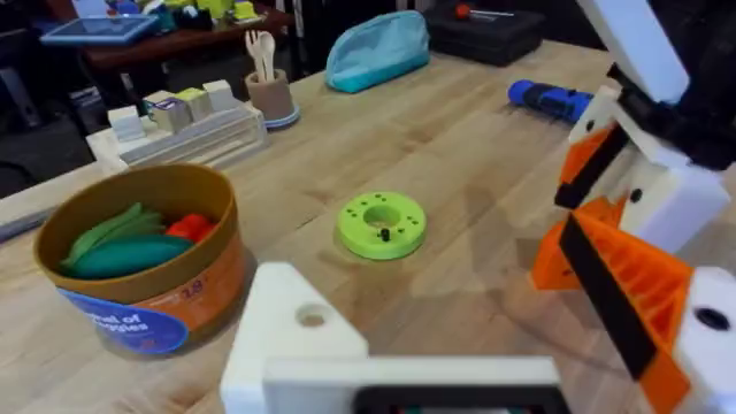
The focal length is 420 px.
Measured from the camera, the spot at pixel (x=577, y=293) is 0.361m away.
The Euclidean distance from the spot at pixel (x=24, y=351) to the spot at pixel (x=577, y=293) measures 0.460m.
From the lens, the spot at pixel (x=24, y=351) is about 0.336m away.
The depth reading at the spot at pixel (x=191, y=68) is 2.814m.
